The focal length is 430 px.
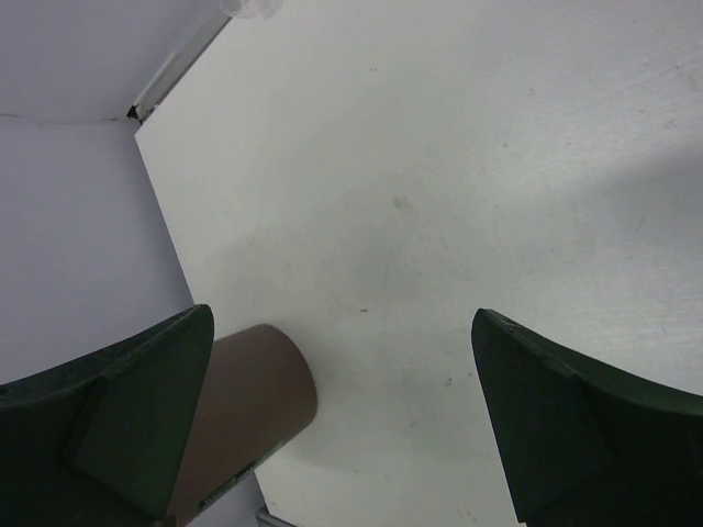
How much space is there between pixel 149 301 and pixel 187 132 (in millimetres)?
302

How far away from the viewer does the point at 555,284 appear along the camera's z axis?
1.037 feet

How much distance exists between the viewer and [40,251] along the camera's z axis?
0.632 meters

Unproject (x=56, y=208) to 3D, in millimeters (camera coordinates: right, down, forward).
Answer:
(-448, -82, 654)

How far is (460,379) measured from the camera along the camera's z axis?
0.398m

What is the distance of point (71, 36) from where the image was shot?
47.3cm

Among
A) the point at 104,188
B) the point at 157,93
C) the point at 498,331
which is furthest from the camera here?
the point at 104,188

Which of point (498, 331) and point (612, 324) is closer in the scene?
point (498, 331)

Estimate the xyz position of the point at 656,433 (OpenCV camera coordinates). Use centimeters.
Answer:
(4.3, 2.4, 6.0)

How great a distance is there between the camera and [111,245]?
0.704 meters

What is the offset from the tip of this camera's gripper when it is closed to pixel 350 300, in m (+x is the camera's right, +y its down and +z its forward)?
(0.005, 0.023, 0.321)

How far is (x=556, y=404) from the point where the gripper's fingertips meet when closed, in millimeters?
77

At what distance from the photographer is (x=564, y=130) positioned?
28.5 cm

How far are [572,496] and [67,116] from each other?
31.29 inches

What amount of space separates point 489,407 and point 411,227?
0.885ft

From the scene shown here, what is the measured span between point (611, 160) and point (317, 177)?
27.1 cm

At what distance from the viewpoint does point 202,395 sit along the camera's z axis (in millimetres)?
471

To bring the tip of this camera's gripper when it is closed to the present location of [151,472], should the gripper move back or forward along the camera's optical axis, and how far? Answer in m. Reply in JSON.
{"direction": "back", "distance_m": 0.045}

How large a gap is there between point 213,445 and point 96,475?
16.11 inches

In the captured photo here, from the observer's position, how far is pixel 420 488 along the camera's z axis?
0.476 metres

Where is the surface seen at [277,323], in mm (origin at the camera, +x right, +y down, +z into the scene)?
(-97, 83, 582)

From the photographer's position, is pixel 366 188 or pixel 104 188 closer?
pixel 366 188

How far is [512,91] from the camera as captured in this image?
301 mm

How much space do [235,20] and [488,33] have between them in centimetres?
30.4

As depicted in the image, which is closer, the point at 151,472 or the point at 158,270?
the point at 151,472

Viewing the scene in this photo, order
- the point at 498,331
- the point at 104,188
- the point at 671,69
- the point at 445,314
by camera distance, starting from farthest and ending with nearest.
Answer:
the point at 104,188 → the point at 445,314 → the point at 671,69 → the point at 498,331

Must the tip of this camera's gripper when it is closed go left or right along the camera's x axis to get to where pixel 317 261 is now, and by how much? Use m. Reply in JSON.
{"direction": "left", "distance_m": 0.032}
